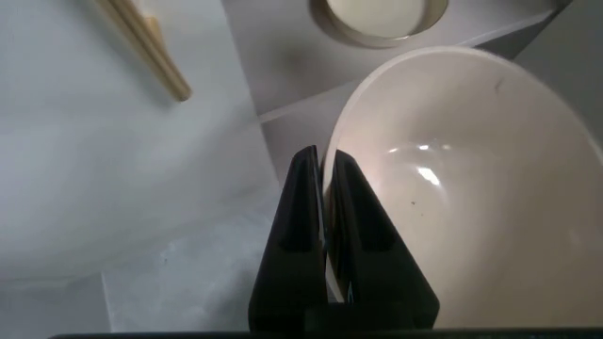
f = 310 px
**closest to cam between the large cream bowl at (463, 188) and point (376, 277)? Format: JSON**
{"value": "point (376, 277)"}

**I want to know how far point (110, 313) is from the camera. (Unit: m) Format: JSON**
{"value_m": 0.603}

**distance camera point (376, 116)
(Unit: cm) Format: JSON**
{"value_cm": 15.0}

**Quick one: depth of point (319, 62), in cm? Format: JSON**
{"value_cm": 31.6}

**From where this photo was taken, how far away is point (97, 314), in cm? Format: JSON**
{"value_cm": 58.9}

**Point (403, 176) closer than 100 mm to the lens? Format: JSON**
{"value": false}

